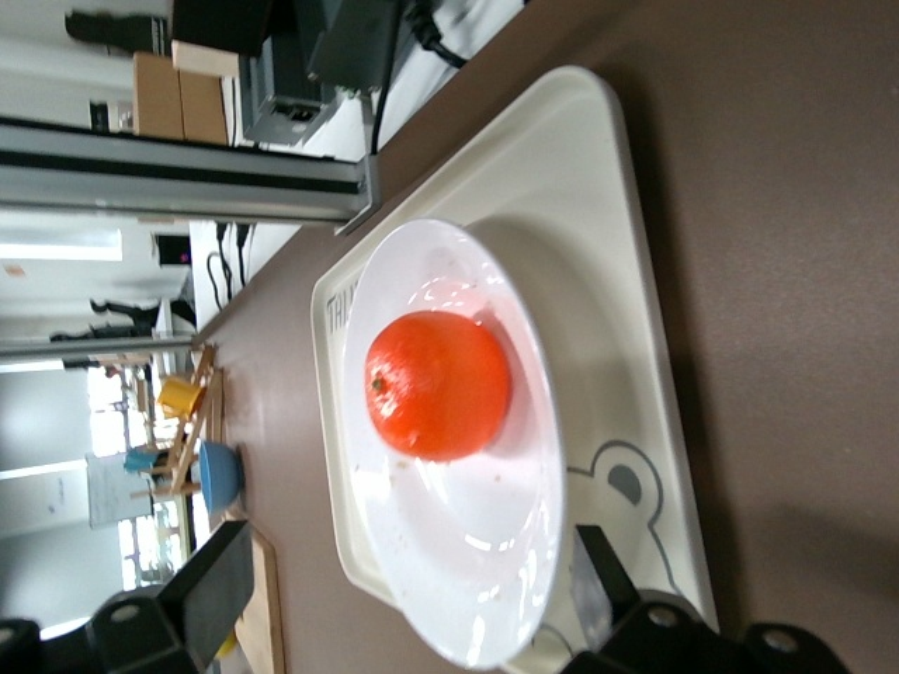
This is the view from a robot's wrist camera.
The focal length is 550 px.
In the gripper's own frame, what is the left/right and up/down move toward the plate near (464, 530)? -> You'd move 0.018 metres right and 0.065 metres down.
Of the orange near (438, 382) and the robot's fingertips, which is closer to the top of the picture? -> The orange near (438, 382) is nearer the top of the picture than the robot's fingertips.
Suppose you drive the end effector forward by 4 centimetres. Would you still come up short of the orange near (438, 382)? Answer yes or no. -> Yes.
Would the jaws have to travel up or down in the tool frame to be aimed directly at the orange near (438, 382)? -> Go up.
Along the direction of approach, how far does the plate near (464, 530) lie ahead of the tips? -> Close to 0.138 metres.
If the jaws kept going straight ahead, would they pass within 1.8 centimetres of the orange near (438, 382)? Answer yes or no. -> No.
